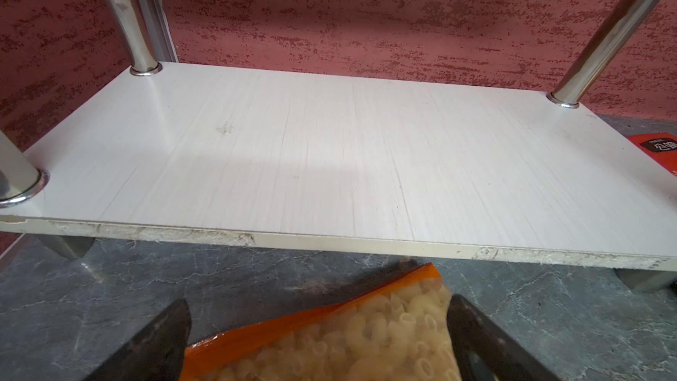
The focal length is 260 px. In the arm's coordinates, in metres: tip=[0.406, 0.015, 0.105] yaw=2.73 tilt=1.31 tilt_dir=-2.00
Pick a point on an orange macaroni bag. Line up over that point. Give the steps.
Orange macaroni bag: pixel (373, 344)
Going straight down, the gripper lands at: (308, 359)
Error right in the picture ≈ 0.034 m
Error up in the picture ≈ 0.006 m
Picture right, in the arm's axes = (cos(yaw), sin(yaw)) = (cos(2.73), sin(2.73)) = (-0.916, 0.400)
Picture up, in the arm's axes = (-sin(yaw), cos(yaw)) = (-0.400, -0.916)
Move = error right × picture right + error up × picture up = 0.034 × (-0.916, 0.400) + 0.006 × (-0.400, -0.916) = (-0.034, 0.008) m
New position = tip + move = (0.406, 0.015) + (-0.034, 0.008) = (0.372, 0.023) m
Length of the move = √((-0.034)² + 0.008²) = 0.035 m
Lined up before moving (within 0.02 m)? 0.035 ≥ 0.02, so no
